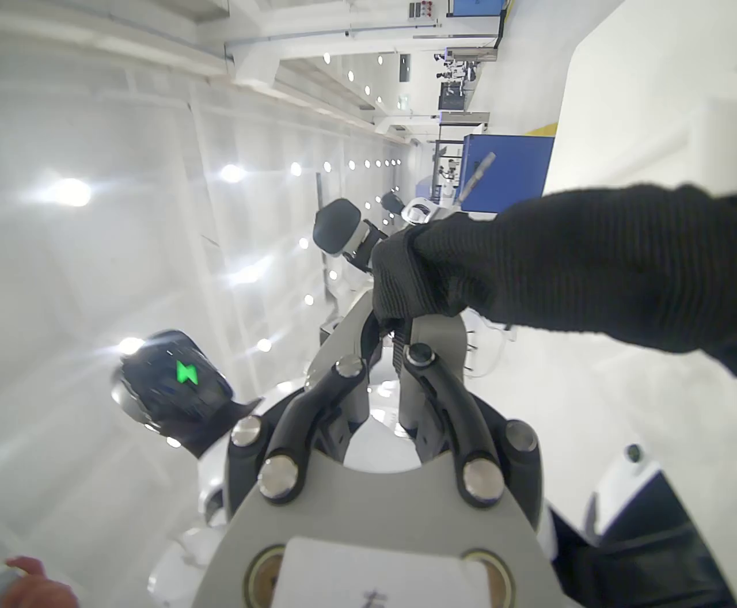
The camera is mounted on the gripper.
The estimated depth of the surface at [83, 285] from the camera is 3.30 metres.
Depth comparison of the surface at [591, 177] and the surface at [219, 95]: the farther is the surface at [219, 95].
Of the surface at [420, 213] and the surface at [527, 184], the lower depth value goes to the surface at [527, 184].
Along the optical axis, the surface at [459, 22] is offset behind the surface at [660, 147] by 4.34 metres.
